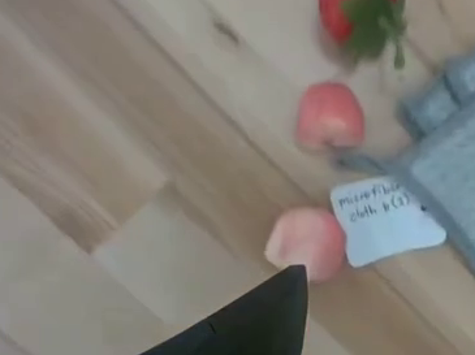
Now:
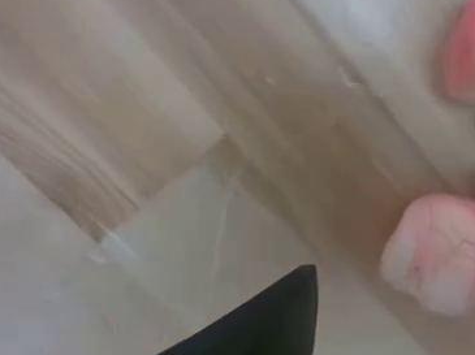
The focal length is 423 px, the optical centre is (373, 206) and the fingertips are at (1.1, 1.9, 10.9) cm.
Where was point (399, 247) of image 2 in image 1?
[276, 242]
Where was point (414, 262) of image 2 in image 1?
[285, 250]
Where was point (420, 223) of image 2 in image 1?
[288, 226]
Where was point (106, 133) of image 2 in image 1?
[94, 184]
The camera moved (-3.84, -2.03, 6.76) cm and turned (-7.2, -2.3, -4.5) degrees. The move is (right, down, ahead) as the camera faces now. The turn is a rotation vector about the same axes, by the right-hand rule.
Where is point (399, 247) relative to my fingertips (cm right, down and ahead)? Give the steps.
In image 1: (276, 242)
Lens distortion: small
Without the rotation = (276, 242) rotated by (7.2, 2.3, 4.5) degrees = (293, 182)
Disparity in x = 293 - 399 = -106 px
Pixels from centre = 293 - 373 = -80 px
Depth = (focal length * move right - pixels from centre * move ahead) / disparity = (423 * (-3.84) - (-80) * 6.76) / (-106) = (-1624.32 - (-540.8)) / (-106) = -1083.52 / (-106) = 10.2 cm
Right of the camera = (x - centre x) * depth / focal length = (399 - 373) * 10.2 / 423 = 0.6 cm
Down from the camera = (y - centre y) * depth / focal length = (247 - 206) * 10.2 / 423 = 1.0 cm
From the fingertips = (right, down, depth) - fingertips = (0.6, 1.0, 10.2) - (1.1, 1.9, 10.9) = (-0.5, -0.9, -0.7) cm
Is that point where the fingertips would close? maybe
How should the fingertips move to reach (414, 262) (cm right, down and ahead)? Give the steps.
In image 1: (285, 250)
Lens distortion: small
Without the rotation = (285, 250) rotated by (7.2, 2.3, 4.5) degrees = (302, 190)
Disparity in x = 302 - 414 = -112 px
Pixels from centre = 302 - 373 = -71 px
Depth = (focal length * move right - pixels from centre * move ahead) / disparity = (423 * (-3.84) - (-71) * 6.76) / (-112) = (-1624.32 - (-479.96)) / (-112) = -1144.36 / (-112) = 10.2 cm
Right of the camera = (x - centre x) * depth / focal length = (414 - 373) * 10.2 / 423 = 1.0 cm
Down from the camera = (y - centre y) * depth / focal length = (262 - 206) * 10.2 / 423 = 1.4 cm
From the fingertips = (right, down, depth) - fingertips = (1.0, 1.4, 10.2) - (1.1, 1.9, 10.9) = (-0.1, -0.5, -0.7) cm
Is that point where the fingertips would close? yes
